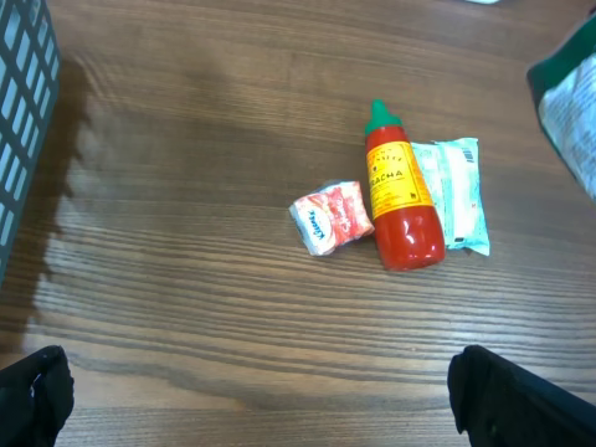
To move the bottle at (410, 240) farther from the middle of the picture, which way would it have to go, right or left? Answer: Right
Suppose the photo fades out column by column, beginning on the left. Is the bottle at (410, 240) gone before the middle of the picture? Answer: No
